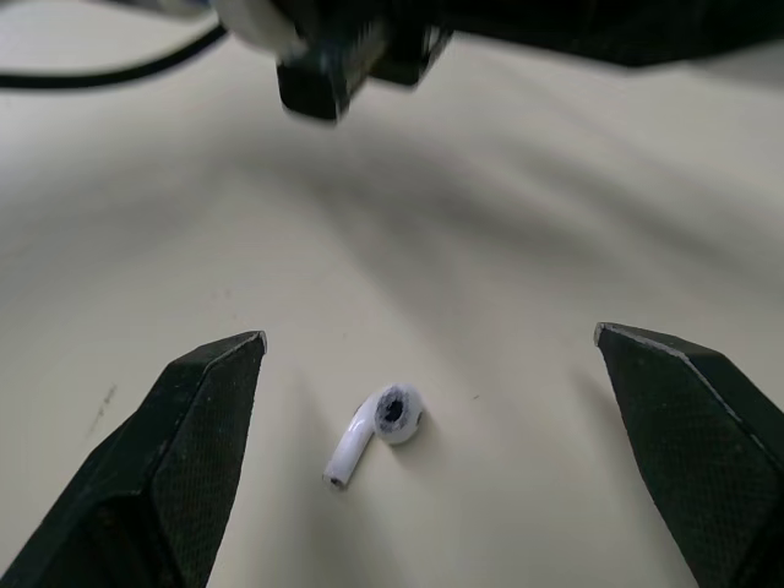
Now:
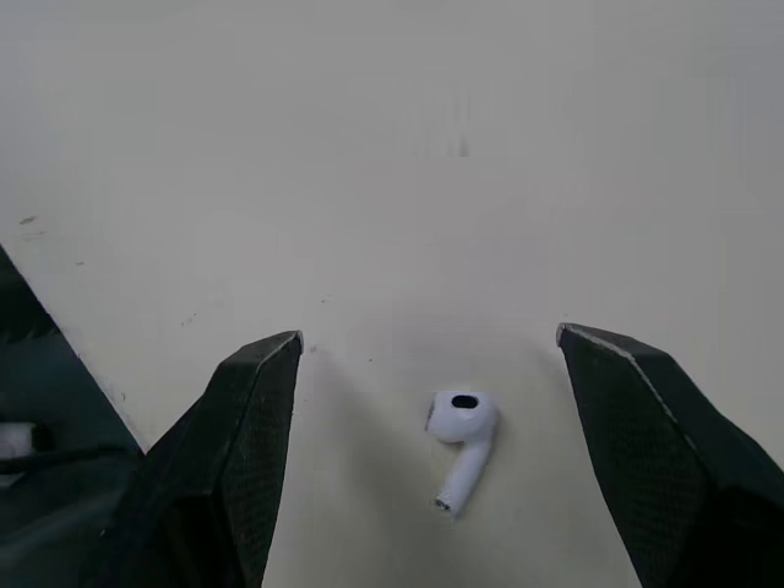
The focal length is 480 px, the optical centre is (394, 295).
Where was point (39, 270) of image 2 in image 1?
out of view
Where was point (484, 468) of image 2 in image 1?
moved
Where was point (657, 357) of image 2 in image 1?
on the gripper
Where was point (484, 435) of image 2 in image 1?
moved
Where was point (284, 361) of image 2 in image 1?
on the gripper
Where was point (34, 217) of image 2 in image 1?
out of view
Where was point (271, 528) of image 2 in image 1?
on the gripper
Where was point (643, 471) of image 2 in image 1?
on the gripper
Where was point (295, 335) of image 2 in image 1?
on the gripper
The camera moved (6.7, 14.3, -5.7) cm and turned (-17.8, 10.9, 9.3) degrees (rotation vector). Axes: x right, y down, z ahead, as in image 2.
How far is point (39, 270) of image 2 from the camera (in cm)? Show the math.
In image 1: out of view, so can't triangulate
Depth ≈ 14.4 cm
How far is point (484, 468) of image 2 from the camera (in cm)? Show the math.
In image 1: it moved, so can't triangulate
Depth ≈ 11.5 cm
